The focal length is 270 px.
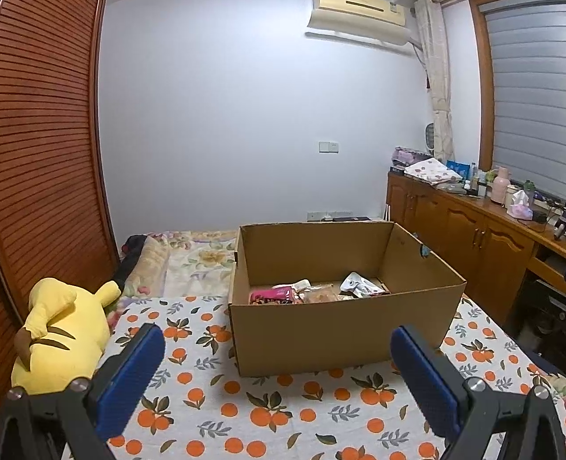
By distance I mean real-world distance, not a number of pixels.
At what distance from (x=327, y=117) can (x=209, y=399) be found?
85.19 inches

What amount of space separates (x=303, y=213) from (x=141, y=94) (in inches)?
66.60

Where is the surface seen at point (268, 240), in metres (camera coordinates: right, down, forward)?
(-0.027, 0.020, 0.493)

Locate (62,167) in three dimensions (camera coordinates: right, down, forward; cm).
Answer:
(-80.2, -24.8, 73.4)

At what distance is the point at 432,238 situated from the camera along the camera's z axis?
1.783 metres

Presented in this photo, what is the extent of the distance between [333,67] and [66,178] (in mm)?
2022

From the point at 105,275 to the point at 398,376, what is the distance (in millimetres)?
1220

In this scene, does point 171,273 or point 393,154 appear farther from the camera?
point 393,154

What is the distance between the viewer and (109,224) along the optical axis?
3.699ft

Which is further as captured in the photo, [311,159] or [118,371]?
[311,159]

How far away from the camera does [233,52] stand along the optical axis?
1749 mm

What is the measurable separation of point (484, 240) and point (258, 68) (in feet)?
6.430

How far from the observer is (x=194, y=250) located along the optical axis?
4.204 feet

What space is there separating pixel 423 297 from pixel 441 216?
1.661 meters

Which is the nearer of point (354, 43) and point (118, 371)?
point (118, 371)

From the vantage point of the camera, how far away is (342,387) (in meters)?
0.295

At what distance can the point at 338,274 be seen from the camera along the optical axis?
0.531 metres

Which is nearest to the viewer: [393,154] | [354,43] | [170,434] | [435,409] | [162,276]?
[435,409]

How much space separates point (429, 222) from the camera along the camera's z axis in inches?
70.99

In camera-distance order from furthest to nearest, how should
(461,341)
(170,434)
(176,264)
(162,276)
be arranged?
(176,264)
(162,276)
(461,341)
(170,434)

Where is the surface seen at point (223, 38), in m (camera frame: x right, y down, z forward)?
(-0.449, -1.501, 1.691)

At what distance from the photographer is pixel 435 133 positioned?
1866 millimetres

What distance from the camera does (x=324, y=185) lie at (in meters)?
2.277
